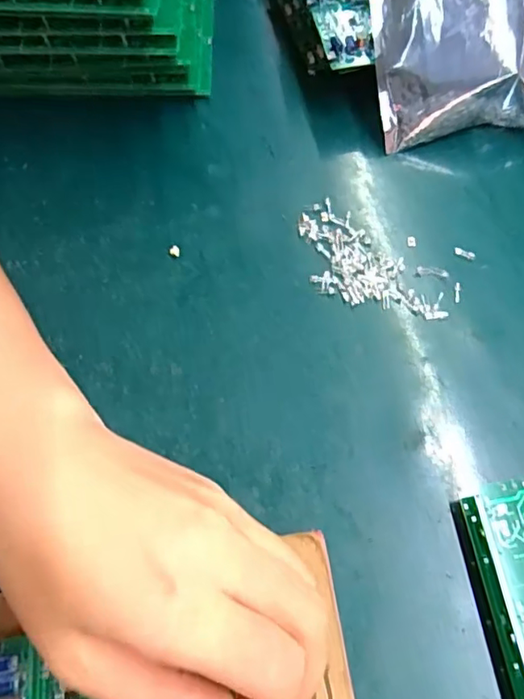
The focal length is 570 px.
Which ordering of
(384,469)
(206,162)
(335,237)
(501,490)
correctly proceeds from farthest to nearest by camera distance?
(206,162), (335,237), (384,469), (501,490)

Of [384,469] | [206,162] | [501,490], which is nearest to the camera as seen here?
[501,490]

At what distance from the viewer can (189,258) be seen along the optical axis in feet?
1.14

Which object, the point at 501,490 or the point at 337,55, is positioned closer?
the point at 501,490

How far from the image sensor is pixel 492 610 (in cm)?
24.5

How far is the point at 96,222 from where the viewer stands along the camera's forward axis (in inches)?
14.41

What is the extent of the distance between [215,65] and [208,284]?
0.19m

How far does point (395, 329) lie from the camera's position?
1.033 ft

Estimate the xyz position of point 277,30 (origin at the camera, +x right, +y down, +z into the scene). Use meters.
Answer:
(0.016, -0.246, 0.451)

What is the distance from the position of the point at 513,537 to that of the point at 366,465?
0.245ft

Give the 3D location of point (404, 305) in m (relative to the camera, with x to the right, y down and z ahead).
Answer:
(0.084, -0.025, 0.323)

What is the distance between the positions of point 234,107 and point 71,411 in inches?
11.16

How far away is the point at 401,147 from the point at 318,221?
8.7 cm

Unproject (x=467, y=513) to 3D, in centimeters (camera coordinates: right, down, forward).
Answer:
(10.0, 7.9, 26.3)

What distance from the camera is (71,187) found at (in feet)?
1.25

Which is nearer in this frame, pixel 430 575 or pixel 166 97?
pixel 430 575

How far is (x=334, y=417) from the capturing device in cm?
29.3

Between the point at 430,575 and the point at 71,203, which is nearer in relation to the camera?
the point at 430,575

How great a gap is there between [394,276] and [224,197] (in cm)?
12.0

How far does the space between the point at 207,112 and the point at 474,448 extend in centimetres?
28.9

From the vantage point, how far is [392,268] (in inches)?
13.14

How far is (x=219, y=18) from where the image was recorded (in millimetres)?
459

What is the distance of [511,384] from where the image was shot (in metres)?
0.29
